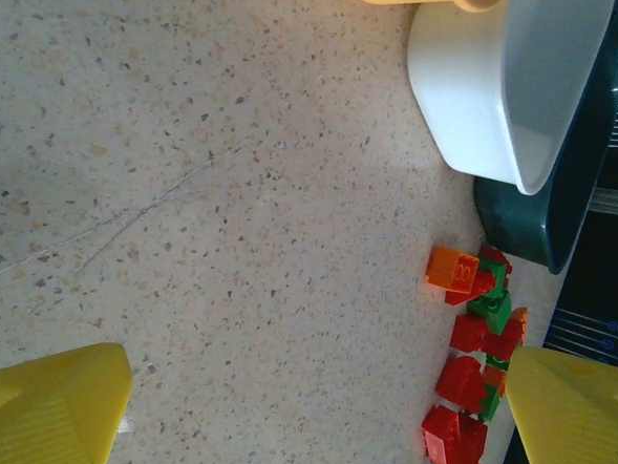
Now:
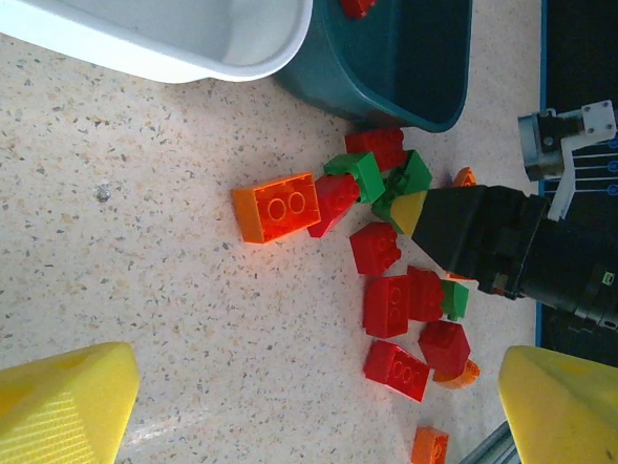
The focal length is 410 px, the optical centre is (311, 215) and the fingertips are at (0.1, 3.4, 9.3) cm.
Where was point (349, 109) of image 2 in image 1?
[510, 232]
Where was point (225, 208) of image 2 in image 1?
[427, 255]
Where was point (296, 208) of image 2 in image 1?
[463, 277]
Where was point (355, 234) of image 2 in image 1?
[460, 316]
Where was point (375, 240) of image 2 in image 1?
[477, 327]
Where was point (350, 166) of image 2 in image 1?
[492, 267]
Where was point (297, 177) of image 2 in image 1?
[473, 258]
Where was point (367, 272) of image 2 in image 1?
[459, 347]
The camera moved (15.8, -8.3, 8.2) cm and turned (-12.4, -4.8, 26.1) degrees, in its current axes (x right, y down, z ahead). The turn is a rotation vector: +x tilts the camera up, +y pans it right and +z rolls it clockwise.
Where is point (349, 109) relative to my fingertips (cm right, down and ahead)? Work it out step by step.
Same point in image 1: (510, 232)
Lens distortion: small
Corrected for the turn = (510, 232) rotated by (12.4, 4.8, -26.1) degrees = (527, 38)
Disparity in x = 527 - 349 = 178 px
Pixels from centre = 527 - 311 = 216 px
Depth = (focal length * move right - pixels from centre * move ahead) / disparity = (410 * 15.8 - 216 * 8.2) / 178 = (6478 - 1771.2) / 178 = 4706.8 / 178 = 26.4 cm
Right of the camera = (x - centre x) * depth / focal length = (349 - 311) * 26.4 / 410 = 2.4 cm
Down from the camera = (y - centre y) * depth / focal length = (109 - 215) * 26.4 / 410 = -6.8 cm
Offset = (right, down, depth) - fingertips = (2.4, -6.8, 26.4) - (0.1, 3.4, 9.3) = (2.3, -10.2, 17.1) cm
Between the fingers? no
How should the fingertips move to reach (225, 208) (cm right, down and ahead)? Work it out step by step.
Same point in image 1: (427, 255)
Lens distortion: small
Corrected for the turn = (427, 255) rotated by (12.4, 4.8, -26.1) degrees = (452, 103)
Disparity in x = 452 - 225 = 227 px
Pixels from centre = 452 - 311 = 141 px
Depth = (focal length * move right - pixels from centre * move ahead) / disparity = (410 * 15.8 - 141 * 8.2) / 227 = (6478 - 1156.2) / 227 = 5321.8 / 227 = 23.4 cm
Right of the camera = (x - centre x) * depth / focal length = (225 - 311) * 23.4 / 410 = -4.9 cm
Down from the camera = (y - centre y) * depth / focal length = (208 - 215) * 23.4 / 410 = -0.4 cm
Offset = (right, down, depth) - fingertips = (-4.9, -0.4, 23.4) - (0.1, 3.4, 9.3) = (-5.0, -3.8, 14.1) cm
Between the fingers? no
